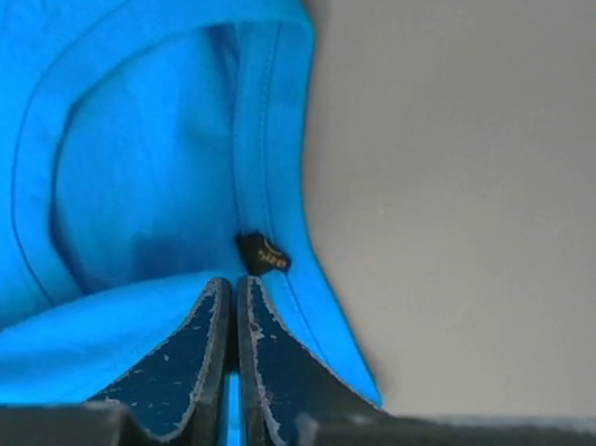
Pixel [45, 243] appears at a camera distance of 21.9 centimeters.
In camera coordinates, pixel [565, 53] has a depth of 18.5 centimeters.
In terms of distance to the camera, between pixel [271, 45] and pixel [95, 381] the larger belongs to pixel [95, 381].
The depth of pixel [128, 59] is 19.0 centimeters.
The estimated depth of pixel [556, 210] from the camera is 20.3 centimeters.
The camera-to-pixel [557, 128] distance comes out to 19.3 centimeters.
